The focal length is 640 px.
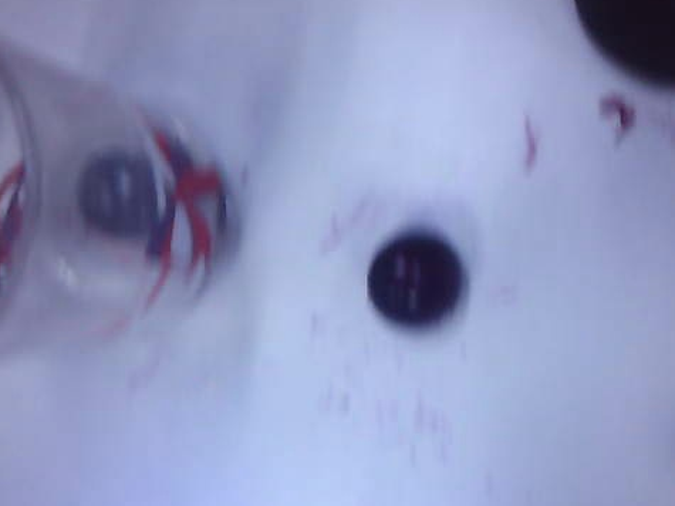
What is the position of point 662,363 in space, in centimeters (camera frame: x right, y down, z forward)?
(9.0, 3.0, 17.5)

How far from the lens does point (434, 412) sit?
0.638ft

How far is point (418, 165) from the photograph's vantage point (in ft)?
0.653

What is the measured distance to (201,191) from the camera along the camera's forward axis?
0.648ft

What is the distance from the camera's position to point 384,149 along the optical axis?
0.665 feet

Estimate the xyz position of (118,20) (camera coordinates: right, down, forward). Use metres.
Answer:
(-0.077, -0.082, 0.236)

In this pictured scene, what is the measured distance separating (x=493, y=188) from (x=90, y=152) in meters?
0.111

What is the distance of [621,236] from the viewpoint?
0.180 meters

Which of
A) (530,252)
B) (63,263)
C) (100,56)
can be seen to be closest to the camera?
(63,263)

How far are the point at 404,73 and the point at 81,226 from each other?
10.7 centimetres

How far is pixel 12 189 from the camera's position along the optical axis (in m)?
0.215

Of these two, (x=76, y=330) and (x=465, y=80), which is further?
(x=465, y=80)

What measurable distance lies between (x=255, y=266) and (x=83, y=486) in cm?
10.4

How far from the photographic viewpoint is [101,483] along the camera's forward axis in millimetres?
231

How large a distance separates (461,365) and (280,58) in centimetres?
11.4

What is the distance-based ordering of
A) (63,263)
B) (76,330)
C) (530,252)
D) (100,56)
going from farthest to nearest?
(100,56) → (530,252) → (76,330) → (63,263)

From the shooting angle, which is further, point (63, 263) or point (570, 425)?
point (570, 425)

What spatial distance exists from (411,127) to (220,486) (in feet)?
0.439

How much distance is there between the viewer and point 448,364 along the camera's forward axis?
0.194m

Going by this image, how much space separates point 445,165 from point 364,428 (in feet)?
0.281

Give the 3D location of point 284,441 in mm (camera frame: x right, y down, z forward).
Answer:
(-17, 62, 209)

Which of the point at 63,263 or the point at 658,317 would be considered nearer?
the point at 63,263

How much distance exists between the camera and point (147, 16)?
0.763 feet
